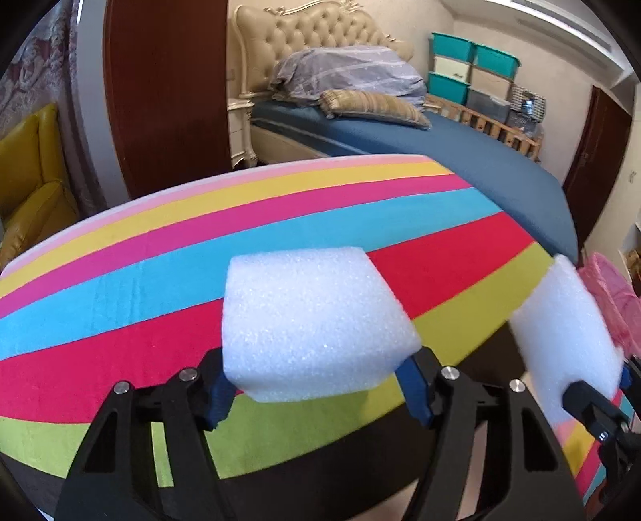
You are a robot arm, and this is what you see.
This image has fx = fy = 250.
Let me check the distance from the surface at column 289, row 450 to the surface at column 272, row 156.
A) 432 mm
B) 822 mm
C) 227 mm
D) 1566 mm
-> D) 1566 mm
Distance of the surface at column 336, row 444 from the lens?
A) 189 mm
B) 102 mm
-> B) 102 mm
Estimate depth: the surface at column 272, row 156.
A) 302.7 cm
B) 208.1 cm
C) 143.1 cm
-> C) 143.1 cm
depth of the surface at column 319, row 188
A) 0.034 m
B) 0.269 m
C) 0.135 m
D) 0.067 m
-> B) 0.269 m
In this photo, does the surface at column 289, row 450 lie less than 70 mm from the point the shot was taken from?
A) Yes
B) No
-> B) No
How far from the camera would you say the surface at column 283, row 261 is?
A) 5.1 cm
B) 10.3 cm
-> B) 10.3 cm
